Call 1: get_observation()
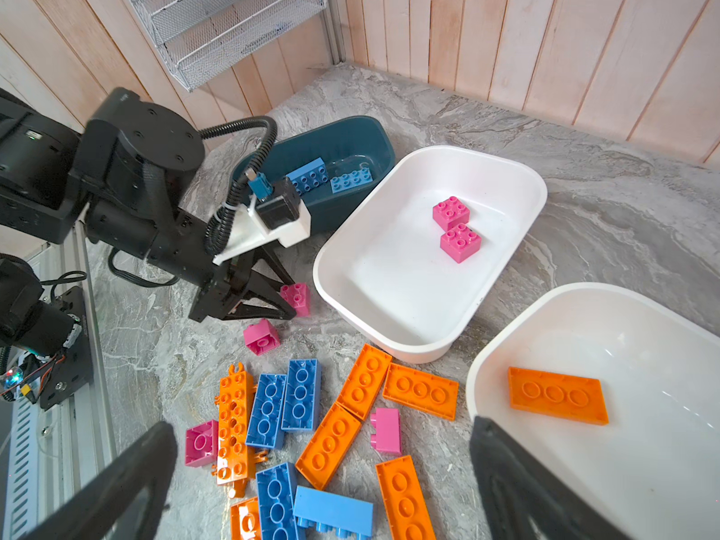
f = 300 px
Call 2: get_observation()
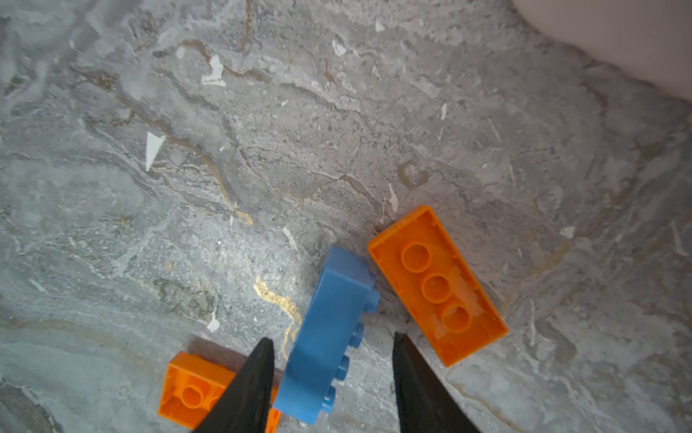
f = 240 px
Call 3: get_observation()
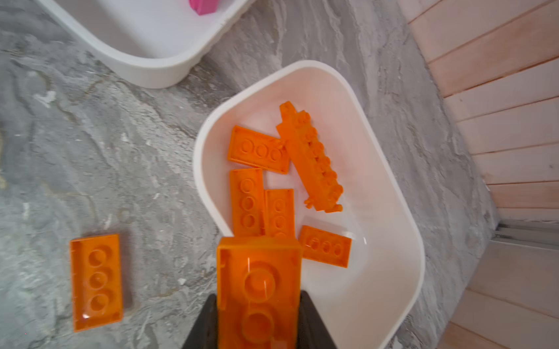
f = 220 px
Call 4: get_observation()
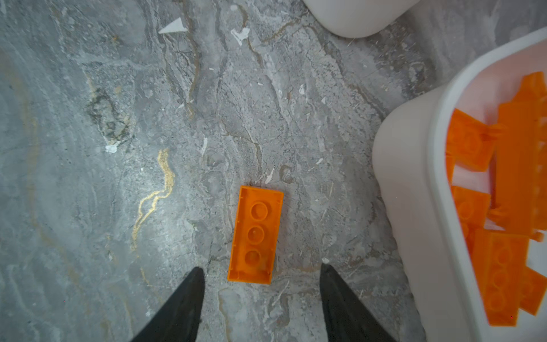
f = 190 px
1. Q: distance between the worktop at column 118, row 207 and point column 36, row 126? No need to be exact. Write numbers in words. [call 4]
eight centimetres
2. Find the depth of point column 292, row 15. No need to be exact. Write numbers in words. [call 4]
fifteen centimetres
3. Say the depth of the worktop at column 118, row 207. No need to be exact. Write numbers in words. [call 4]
fourteen centimetres
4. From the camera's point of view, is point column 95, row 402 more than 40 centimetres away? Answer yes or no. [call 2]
no
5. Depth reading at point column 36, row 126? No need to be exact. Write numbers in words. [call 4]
thirteen centimetres
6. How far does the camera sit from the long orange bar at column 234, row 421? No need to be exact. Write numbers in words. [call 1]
thirty centimetres
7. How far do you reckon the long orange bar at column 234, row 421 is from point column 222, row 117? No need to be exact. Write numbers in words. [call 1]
sixty-six centimetres
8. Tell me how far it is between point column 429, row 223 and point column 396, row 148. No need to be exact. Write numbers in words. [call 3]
twelve centimetres
